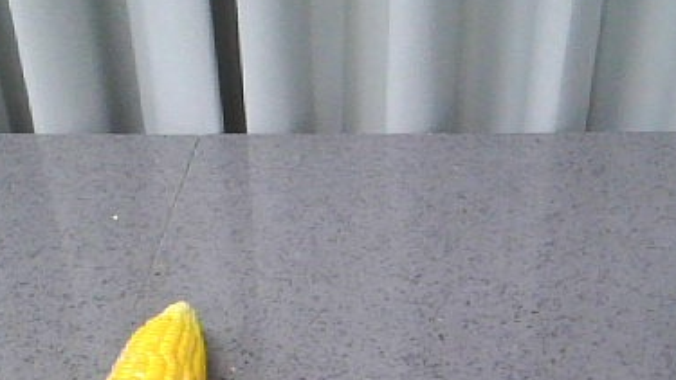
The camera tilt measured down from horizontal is 27 degrees.
